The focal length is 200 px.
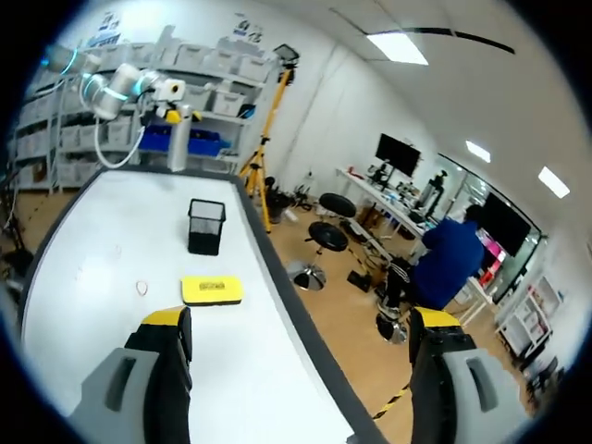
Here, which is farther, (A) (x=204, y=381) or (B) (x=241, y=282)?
(B) (x=241, y=282)

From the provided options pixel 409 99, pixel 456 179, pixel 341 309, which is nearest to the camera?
pixel 341 309

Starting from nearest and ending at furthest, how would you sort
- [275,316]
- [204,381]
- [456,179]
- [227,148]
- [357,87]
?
1. [204,381]
2. [275,316]
3. [227,148]
4. [357,87]
5. [456,179]

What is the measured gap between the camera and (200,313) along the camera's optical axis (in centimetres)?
27.3

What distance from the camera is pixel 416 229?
4.916 feet

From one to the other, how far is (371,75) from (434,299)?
131.80 inches

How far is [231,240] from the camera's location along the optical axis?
0.466 metres

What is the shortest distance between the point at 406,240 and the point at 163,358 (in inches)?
166.88

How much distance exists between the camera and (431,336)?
0.057 meters

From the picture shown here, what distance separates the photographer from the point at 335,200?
4.926 feet

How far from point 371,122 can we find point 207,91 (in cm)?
273.4

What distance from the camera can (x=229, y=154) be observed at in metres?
1.904

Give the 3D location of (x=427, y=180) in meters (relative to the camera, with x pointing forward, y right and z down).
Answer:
(4.841, 3.811, -1.371)

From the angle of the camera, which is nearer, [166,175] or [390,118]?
[166,175]

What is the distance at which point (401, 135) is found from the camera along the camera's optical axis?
11.306 ft

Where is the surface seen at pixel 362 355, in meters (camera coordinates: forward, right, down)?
(1.110, 0.434, 0.913)

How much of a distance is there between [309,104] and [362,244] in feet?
6.905

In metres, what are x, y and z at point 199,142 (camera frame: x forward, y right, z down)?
(1.554, -0.965, -0.796)

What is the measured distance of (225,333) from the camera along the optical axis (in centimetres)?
26.4

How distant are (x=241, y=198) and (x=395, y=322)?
5.256 ft

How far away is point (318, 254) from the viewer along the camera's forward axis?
1.589 metres

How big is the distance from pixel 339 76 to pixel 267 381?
326.5 centimetres

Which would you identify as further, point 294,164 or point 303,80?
point 294,164
